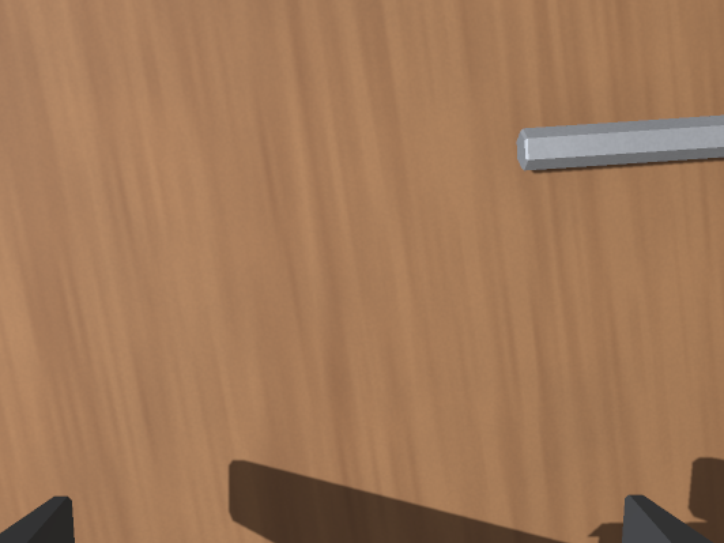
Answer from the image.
depth of point column 708, row 40: 147 millimeters
real distance point column 708, row 40 to the hex key near column 653, row 140: 26 millimeters
real distance point column 123, row 357 to point column 489, row 369: 78 millimeters
the hex key near column 653, row 140 distance from lens: 142 millimeters
